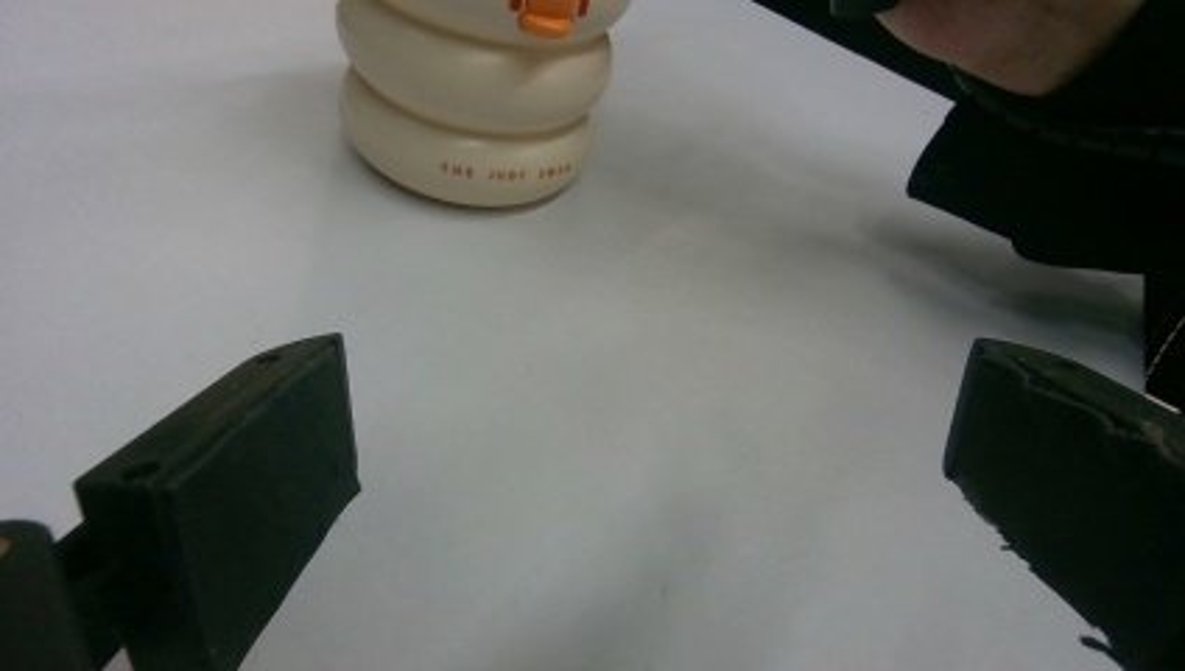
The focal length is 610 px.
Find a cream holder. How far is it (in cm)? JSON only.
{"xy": [470, 96], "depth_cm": 20.1}
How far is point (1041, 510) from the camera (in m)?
0.074
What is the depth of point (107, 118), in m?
0.223
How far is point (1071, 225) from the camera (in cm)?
24.4
